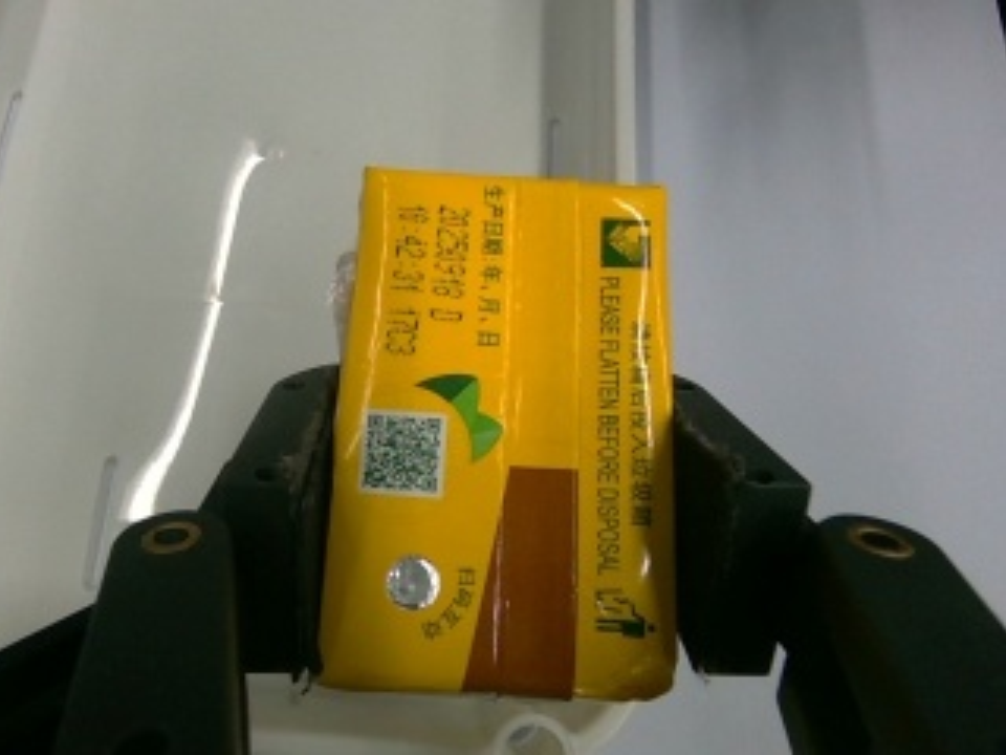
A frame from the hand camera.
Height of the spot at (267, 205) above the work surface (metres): 0.000
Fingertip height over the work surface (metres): 0.079
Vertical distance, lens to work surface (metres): 0.190
